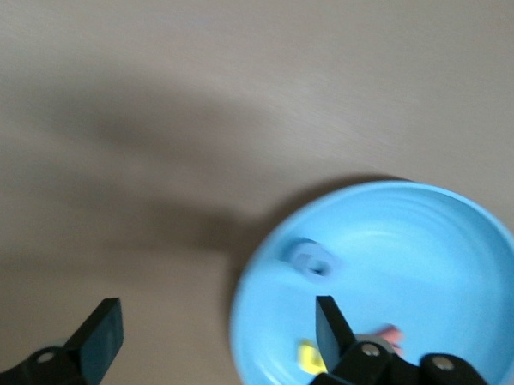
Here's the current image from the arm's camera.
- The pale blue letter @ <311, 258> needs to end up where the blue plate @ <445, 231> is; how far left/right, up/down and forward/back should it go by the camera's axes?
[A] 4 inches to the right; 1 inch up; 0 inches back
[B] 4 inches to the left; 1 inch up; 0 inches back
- [A]
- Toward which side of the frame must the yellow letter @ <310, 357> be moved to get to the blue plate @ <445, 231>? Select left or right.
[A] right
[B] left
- [A]
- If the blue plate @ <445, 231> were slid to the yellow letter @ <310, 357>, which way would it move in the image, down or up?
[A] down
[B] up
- [A]
